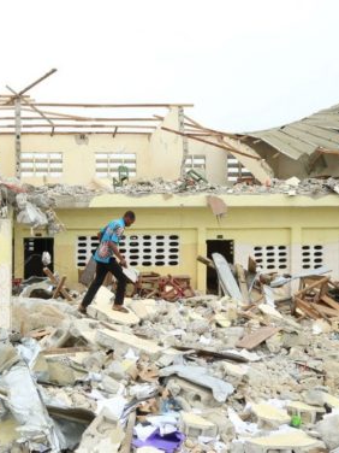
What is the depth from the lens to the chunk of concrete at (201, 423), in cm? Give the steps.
Edges: (180, 422), (217, 430)
Real span parallel to the image plane ≈ 33.5 cm
Span in the image = √((217 − 180)² + (430 − 422)²) = 38 px
Focal length ≈ 560 px
Distance from the camera = focal length × real span / span in the image = 560 × 33.5 / 38 = 493.7 cm
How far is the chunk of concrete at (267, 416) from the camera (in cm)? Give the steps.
Edges: (250, 407), (288, 423)
Real span parallel to the image plane ≈ 39.3 cm
Span in the image = √((288 − 250)² + (423 − 407)²) = 41 px
Distance from the camera = focal length × real span / span in the image = 560 × 39.3 / 41 = 536.8 cm
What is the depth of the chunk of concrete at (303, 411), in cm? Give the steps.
Edges: (286, 404), (324, 413)
Real span parallel to the image plane ≈ 37.8 cm
Span in the image = √((324 − 286)² + (413 − 404)²) = 39 px
Distance from the camera = focal length × real span / span in the image = 560 × 37.8 / 39 = 542.8 cm
